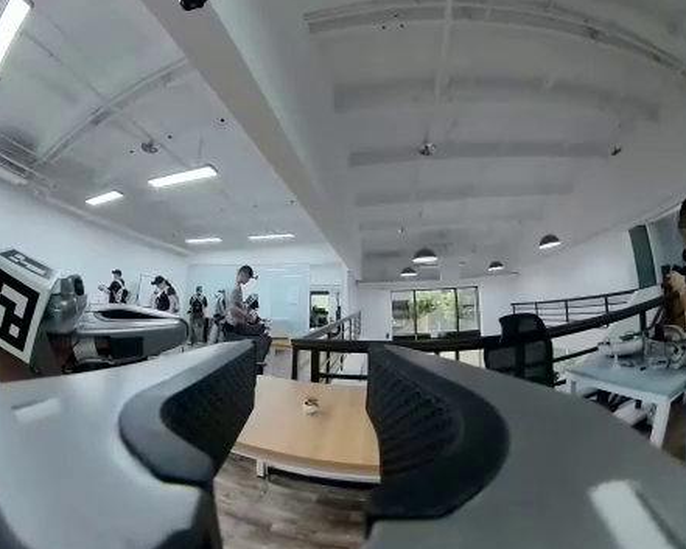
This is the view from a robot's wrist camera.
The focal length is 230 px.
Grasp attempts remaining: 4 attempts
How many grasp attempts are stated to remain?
There are 4 grasp attempts remaining.
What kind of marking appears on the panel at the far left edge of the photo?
A black-and-white square fiducial-style marker.
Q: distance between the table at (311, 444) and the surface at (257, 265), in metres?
Looks like 6.31 meters.
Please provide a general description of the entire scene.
The photo shows a bright, open indoor space with a white ceiling, seen between the two jaws of a gripper in the foreground. A table bearing a small object stands just beyond the jaws, with dark railings and windows further back. Several people are visible on the left, and a chair and another table are on the right.
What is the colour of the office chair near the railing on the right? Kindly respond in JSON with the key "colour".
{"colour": "black"}
